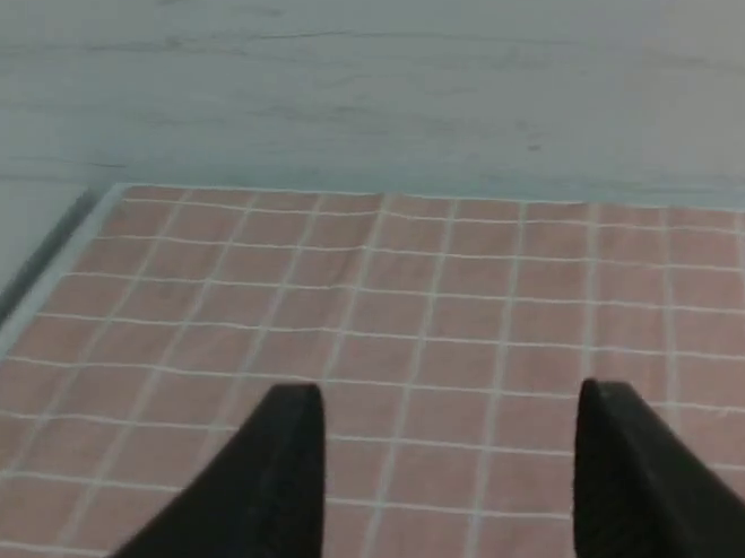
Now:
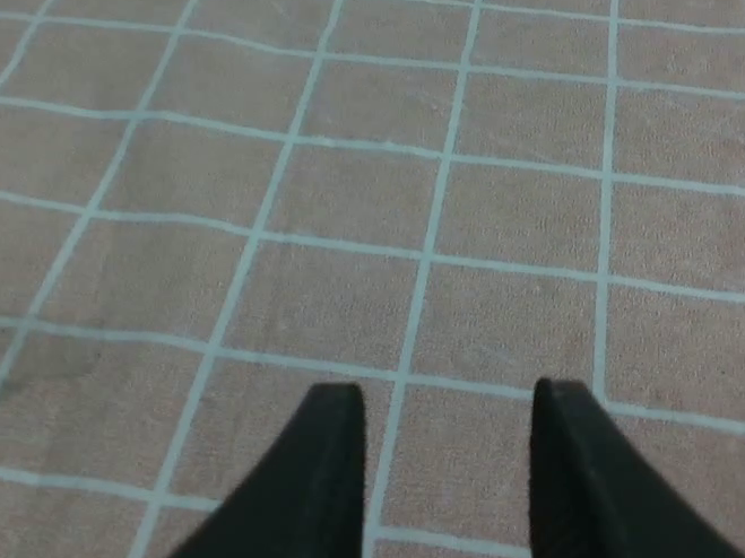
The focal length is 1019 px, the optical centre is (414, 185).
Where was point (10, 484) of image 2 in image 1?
out of view
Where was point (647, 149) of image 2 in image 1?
out of view
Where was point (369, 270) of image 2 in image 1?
out of view
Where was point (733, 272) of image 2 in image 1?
out of view
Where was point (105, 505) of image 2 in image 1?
out of view
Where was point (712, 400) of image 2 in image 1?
out of view
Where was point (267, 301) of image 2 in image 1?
out of view
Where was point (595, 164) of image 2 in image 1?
out of view
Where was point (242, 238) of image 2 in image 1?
out of view
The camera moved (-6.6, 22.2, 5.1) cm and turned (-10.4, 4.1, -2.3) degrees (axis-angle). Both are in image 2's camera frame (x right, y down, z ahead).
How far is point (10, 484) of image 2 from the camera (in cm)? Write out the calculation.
Match in image 1: out of view, so can't triangulate
Estimated depth ≈ 23.1 cm
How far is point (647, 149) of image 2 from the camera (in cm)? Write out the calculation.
Match in image 1: out of view, so can't triangulate
Estimated depth ≈ 31.6 cm
